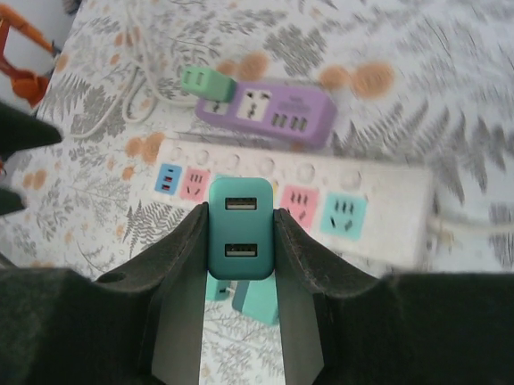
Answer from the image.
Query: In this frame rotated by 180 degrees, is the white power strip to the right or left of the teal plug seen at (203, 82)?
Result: Left.
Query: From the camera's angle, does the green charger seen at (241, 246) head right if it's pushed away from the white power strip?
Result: No.
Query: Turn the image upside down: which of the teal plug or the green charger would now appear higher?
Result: The green charger.
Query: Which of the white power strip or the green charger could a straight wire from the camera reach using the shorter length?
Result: The green charger.
